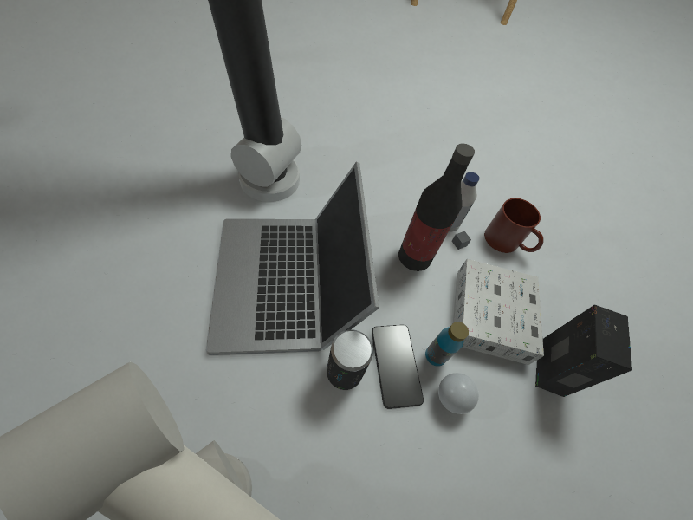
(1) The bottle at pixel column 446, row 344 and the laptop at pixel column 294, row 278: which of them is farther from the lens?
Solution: the laptop
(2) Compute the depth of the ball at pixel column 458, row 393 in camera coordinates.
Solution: 59.9 cm
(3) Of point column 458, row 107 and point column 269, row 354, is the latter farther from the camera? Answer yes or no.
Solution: no
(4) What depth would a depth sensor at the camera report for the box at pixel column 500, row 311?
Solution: 70.2 cm
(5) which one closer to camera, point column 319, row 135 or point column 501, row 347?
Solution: point column 501, row 347
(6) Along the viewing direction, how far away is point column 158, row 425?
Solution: 24.3 cm
